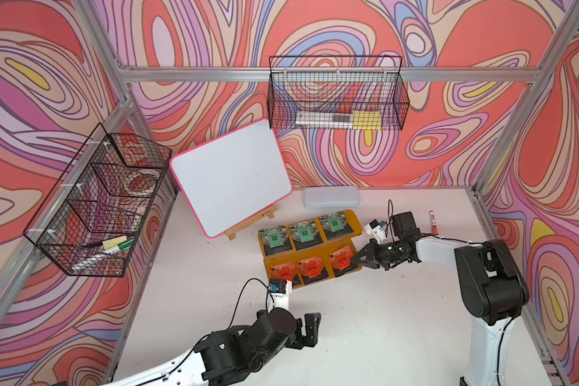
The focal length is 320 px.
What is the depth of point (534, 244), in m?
0.969
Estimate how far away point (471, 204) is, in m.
1.197
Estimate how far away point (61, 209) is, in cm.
66.7
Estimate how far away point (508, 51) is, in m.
0.892
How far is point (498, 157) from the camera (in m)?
1.130
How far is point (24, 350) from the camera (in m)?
0.625
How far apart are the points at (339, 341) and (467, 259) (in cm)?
43.9
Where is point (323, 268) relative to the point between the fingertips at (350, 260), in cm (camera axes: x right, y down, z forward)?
-8.2, 2.6, 1.6
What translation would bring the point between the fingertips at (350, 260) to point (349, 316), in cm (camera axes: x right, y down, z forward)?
-1.1, 15.0, -6.8
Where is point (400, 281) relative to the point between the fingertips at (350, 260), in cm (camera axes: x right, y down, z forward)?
15.3, 6.4, 0.8
